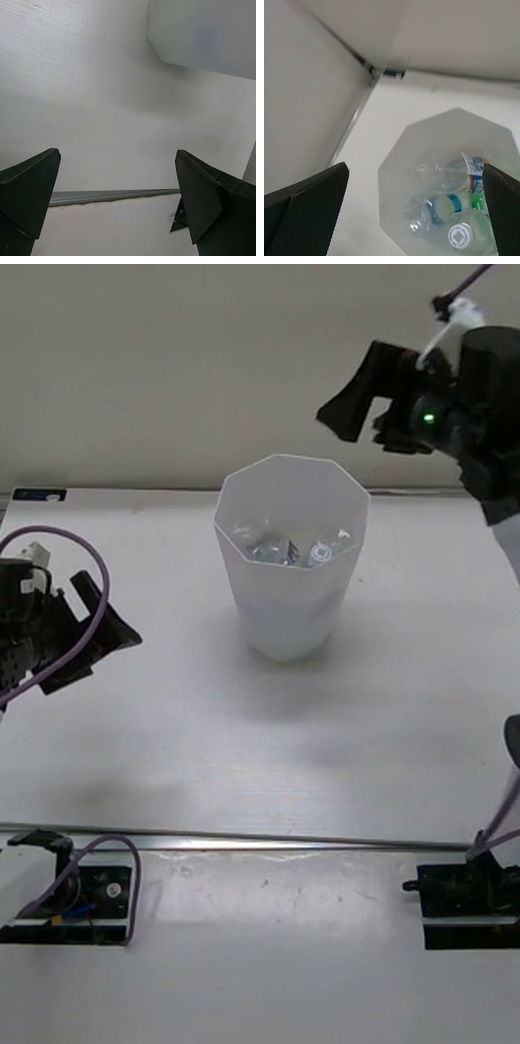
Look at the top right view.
For the fingertips to be even with the bin seen at (x=394, y=188), the arm must advance 3.7 inches.
The left-right offset of the bin seen at (x=394, y=188) with respect to the end effector is 1.7 inches left.
